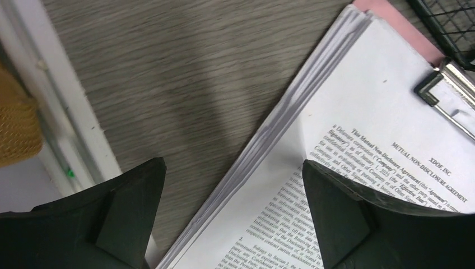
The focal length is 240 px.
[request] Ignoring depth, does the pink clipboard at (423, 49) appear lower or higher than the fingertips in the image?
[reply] Higher.
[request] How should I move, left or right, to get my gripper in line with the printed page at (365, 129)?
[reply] Right.
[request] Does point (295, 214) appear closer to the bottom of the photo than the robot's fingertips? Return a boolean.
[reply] True.
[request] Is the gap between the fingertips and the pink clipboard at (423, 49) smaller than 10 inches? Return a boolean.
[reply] True
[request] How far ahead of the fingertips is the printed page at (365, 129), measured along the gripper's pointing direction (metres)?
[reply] ~0.017 metres.
